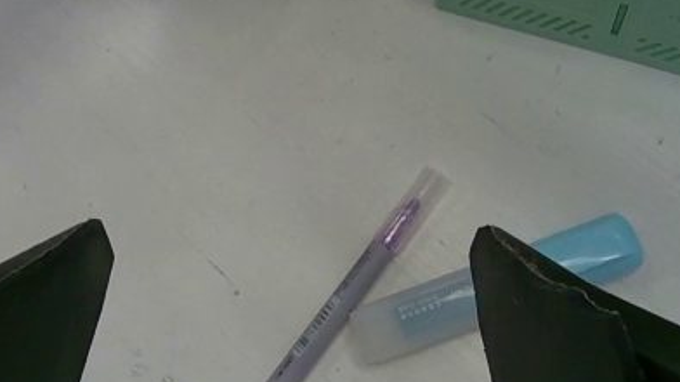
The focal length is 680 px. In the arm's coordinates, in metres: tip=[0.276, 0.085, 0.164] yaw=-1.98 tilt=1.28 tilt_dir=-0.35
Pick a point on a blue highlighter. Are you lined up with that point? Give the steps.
Blue highlighter: at (601, 250)
Where the gripper would land if it went straight down: (369, 334)
Error right in the image ≈ 0.092 m
Error up in the image ≈ 0.028 m
Image right, in the arm's axes = (cos(yaw), sin(yaw)) = (cos(-1.98), sin(-1.98)) = (-0.398, -0.917)
Image up, in the arm's axes = (-sin(yaw), cos(yaw)) = (0.917, -0.398)
Move = error right × image right + error up × image up = 0.092 × (-0.398, -0.917) + 0.028 × (0.917, -0.398) = (-0.011, -0.096) m
New position = tip + move = (0.276, 0.085) + (-0.011, -0.096) = (0.265, -0.011) m
Distance to move = √((-0.011)² + (-0.096)²) = 0.097 m
Lined up (within 0.02 m)? 0.097 ≥ 0.02, so no
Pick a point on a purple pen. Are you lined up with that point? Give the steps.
Purple pen: at (424, 197)
Where the gripper would land if it went straight down: (369, 334)
Error right in the image ≈ 0.024 m
Error up in the image ≈ 0.060 m
Image right, in the arm's axes = (cos(yaw), sin(yaw)) = (cos(-1.98), sin(-1.98)) = (-0.398, -0.917)
Image up, in the arm's axes = (-sin(yaw), cos(yaw)) = (0.917, -0.398)
Move = error right × image right + error up × image up = 0.024 × (-0.398, -0.917) + 0.060 × (0.917, -0.398) = (0.045, -0.046) m
New position = tip + move = (0.276, 0.085) + (0.045, -0.046) = (0.321, 0.039) m
Distance to move = √(0.045² + (-0.046)²) = 0.064 m
Lined up (within 0.02 m)? 0.064 ≥ 0.02, so no
